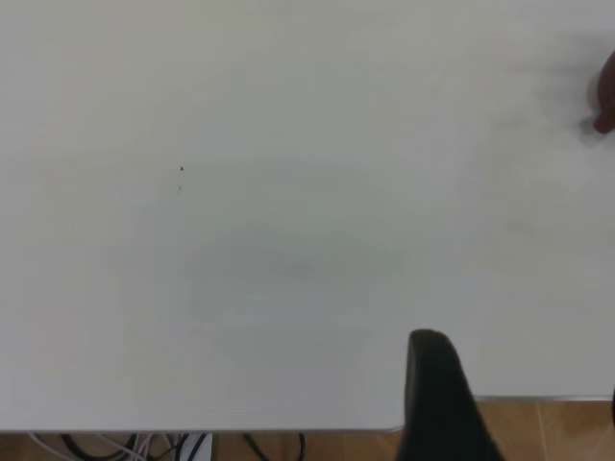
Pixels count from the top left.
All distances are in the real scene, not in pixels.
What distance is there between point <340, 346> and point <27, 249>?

approximately 29.1 cm

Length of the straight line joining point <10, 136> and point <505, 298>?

approximately 48.9 cm

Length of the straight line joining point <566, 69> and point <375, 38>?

approximately 19.6 cm

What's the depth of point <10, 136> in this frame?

approximately 58.0 cm

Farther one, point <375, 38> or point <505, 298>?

point <375, 38>

